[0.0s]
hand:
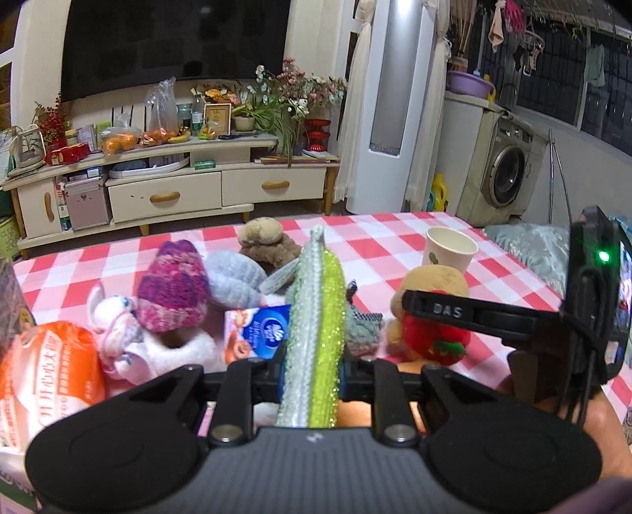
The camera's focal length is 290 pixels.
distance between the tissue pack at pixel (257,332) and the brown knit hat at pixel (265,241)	12.0 cm
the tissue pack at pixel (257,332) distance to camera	22.4 cm
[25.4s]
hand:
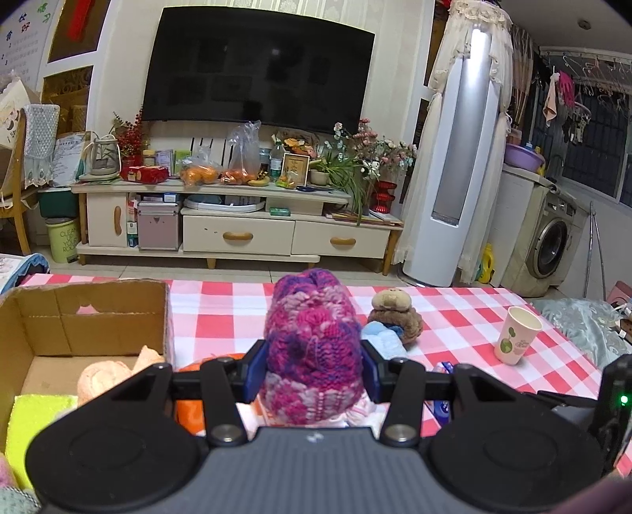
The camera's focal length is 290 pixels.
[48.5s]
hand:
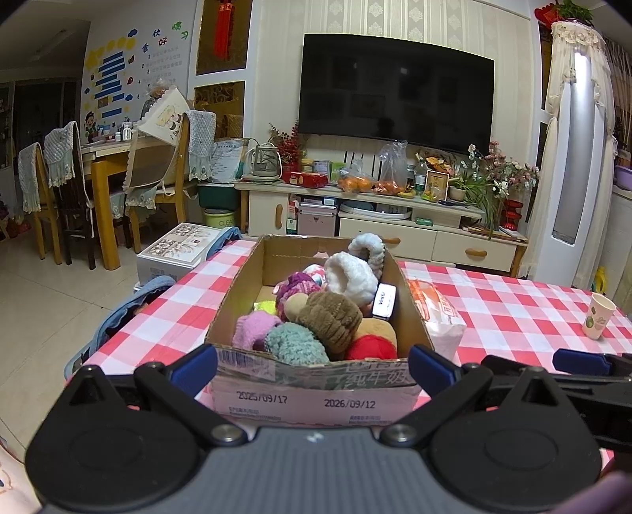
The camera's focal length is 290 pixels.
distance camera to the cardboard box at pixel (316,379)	23.2 cm
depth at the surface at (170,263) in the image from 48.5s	61.2 cm
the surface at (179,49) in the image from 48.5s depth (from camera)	149.5 cm
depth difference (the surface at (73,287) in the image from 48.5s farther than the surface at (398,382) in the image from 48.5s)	100.2 cm
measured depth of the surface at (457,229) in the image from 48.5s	144.9 cm
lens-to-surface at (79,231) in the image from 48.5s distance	137.7 cm
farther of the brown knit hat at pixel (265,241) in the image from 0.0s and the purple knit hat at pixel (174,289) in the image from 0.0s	The brown knit hat
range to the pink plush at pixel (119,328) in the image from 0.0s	18.0 cm
